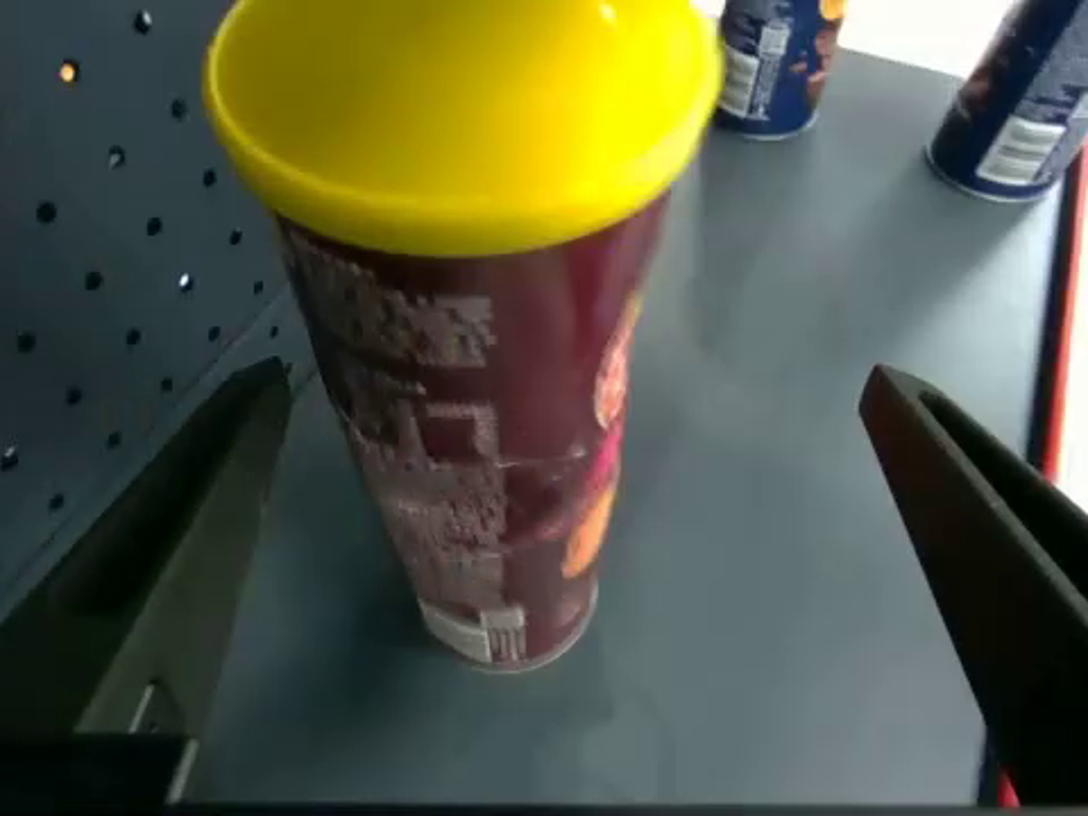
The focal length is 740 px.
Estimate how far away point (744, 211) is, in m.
0.38
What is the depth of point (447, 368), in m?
0.11
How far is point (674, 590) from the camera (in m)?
0.27
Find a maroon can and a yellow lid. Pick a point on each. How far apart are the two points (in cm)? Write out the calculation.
Maroon can: pixel (472, 347), depth ≈ 10.7 cm
Yellow lid: pixel (443, 128), depth ≈ 8.8 cm
Offset in the image plane ≈ 2.4 cm
Depth offset = 10.7 − 8.8 = 1.9 cm
Distance = √(offset in the image plane² + depth offset²) = √(2.4² + 1.9²) = 3.1 cm
